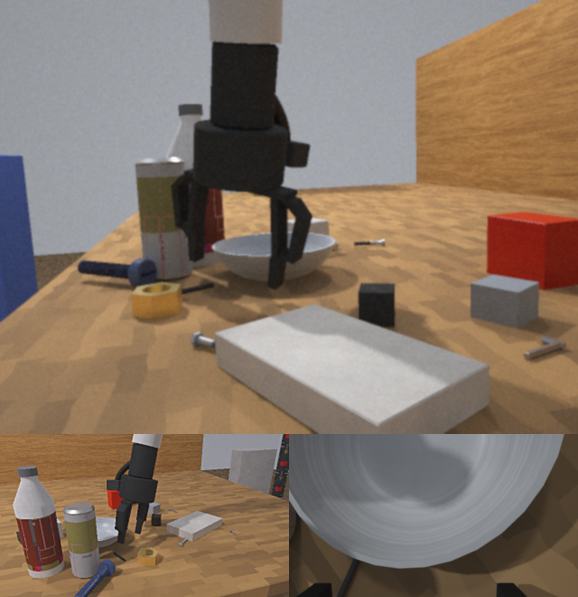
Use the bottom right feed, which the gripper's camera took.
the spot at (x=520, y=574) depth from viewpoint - 11.4 centimetres.
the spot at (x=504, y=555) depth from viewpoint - 11.6 centimetres.
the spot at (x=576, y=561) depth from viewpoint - 10.8 centimetres.
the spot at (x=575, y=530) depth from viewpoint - 10.8 centimetres.
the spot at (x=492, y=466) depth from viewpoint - 10.5 centimetres.
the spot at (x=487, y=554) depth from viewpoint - 11.8 centimetres.
